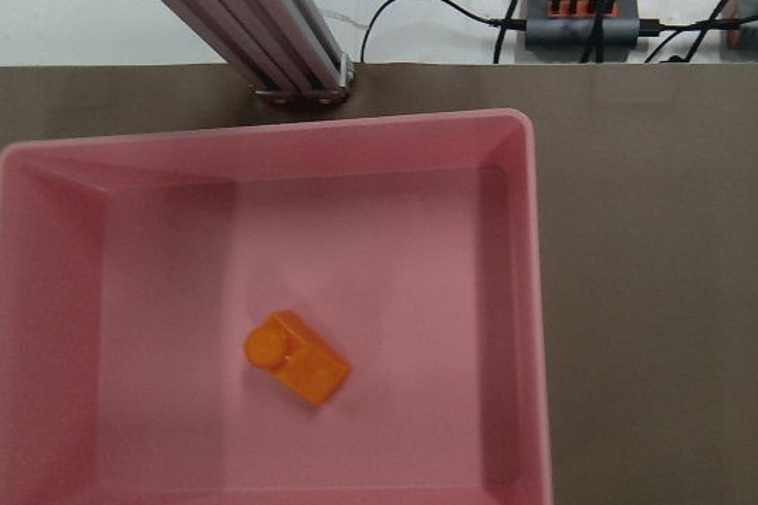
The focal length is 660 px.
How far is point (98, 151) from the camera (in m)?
0.41
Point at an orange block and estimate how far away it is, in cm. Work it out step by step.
Location: (287, 348)
Endpoints: (276, 379), (317, 335)
Size in the image = √((317 - 276)² + (379 - 335)²) = 60 px
Real size ≈ 3.9 cm
Distance from the camera = focal length × real size / size in the image = 660 × 3.9 / 60 = 42.9 cm
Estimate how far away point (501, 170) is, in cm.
46.7
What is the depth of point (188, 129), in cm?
49.7
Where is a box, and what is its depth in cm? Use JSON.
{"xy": [138, 443], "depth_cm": 46.6}
